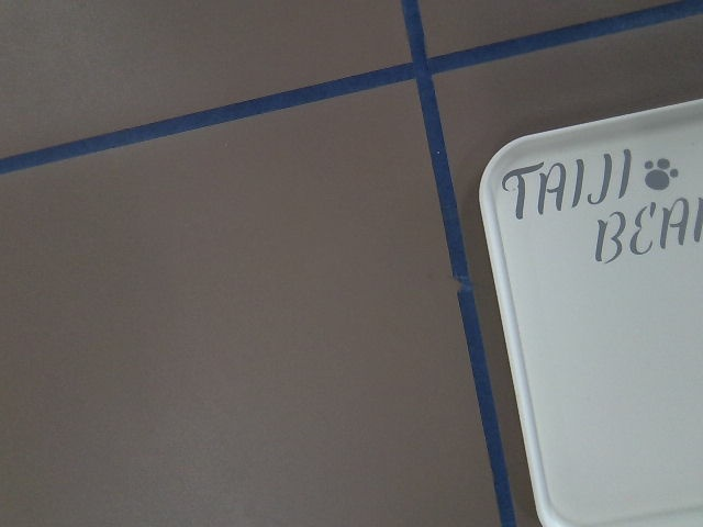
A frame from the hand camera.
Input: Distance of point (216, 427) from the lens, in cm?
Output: 34.6 cm.
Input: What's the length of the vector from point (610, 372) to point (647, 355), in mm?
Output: 25 mm.
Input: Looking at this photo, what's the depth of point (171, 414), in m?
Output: 0.347 m.
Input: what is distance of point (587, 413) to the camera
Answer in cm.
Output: 32.6 cm.
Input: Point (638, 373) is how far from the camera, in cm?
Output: 32.1 cm.
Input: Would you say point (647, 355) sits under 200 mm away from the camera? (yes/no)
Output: No.
